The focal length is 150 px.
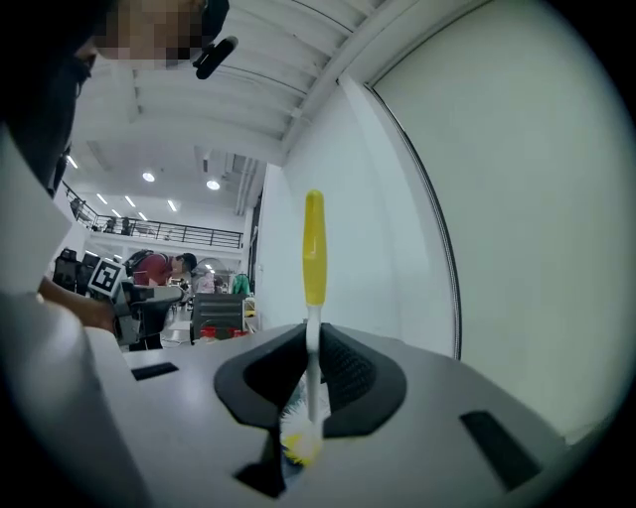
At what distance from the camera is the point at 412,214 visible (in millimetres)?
379

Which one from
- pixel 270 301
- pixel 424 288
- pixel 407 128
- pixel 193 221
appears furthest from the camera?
pixel 193 221

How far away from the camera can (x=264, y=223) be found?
2.22m

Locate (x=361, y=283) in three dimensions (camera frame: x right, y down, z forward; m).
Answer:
(0.169, 0.125, 0.562)

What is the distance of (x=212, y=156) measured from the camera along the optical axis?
393.5 centimetres

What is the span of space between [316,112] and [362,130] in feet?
2.88

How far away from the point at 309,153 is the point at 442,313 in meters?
1.34

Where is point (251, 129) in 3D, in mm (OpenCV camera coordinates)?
(-778, -1444, 1409)

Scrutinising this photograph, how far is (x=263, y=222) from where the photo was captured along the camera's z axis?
231.0 centimetres

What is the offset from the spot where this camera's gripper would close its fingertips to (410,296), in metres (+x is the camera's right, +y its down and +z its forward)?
(0.260, 0.070, 0.255)

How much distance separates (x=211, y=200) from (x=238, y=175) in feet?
6.55

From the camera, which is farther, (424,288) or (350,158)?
(350,158)

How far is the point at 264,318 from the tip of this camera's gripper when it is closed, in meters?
1.90

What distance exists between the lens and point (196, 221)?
217.61 inches

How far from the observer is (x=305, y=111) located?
43.39 inches

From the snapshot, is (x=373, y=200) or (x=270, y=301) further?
(x=270, y=301)

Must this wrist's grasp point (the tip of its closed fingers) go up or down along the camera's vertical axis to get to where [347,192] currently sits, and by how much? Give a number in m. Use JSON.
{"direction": "up", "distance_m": 0.333}

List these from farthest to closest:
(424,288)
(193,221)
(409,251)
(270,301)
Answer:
(193,221)
(270,301)
(409,251)
(424,288)

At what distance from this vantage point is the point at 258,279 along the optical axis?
2181mm

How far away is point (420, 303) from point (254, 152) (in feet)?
6.56

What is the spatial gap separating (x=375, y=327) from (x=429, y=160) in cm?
71.1

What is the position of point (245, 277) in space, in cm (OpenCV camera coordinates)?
(-224.7, 82.5, 441.6)

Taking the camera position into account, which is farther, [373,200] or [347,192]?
[347,192]

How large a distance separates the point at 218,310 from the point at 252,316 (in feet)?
3.20

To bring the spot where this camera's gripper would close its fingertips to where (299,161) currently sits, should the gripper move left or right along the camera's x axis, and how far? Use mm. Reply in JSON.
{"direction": "left", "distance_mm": 162}

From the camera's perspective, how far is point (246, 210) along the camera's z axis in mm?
6220

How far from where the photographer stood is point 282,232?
1.42m
